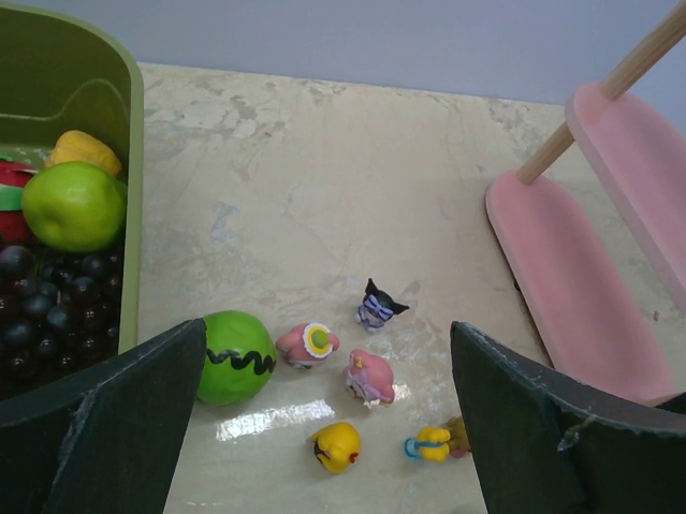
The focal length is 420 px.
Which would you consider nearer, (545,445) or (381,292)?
(545,445)

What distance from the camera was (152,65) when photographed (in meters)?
0.572

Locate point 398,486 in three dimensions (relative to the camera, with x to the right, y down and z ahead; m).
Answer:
(0.053, 0.220, 0.395)

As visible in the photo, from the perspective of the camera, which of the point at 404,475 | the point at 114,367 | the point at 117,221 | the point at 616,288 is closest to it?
the point at 114,367

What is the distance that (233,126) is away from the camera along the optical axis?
561 mm

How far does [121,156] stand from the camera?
0.408 m

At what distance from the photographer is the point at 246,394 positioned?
34.3 cm

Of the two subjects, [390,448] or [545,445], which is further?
[390,448]

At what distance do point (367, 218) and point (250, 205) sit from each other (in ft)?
0.494

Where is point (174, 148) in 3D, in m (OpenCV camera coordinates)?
(-0.206, -0.132, 0.512)

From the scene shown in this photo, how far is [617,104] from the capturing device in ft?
1.666

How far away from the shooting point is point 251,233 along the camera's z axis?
0.486 metres

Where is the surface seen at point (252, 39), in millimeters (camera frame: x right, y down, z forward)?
(-126, -303, 582)

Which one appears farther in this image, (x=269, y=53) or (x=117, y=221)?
(x=269, y=53)

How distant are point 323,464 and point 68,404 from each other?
0.342 meters

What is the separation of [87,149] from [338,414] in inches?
13.53

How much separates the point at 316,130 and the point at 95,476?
56.8 centimetres

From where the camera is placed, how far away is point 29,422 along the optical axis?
0.217 feet

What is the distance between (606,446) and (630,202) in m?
0.435

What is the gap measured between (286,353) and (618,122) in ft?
1.517

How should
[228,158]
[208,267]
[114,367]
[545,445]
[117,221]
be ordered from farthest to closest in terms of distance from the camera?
1. [228,158]
2. [208,267]
3. [117,221]
4. [114,367]
5. [545,445]

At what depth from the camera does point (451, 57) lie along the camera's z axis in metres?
0.693

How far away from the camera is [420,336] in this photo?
1.590ft
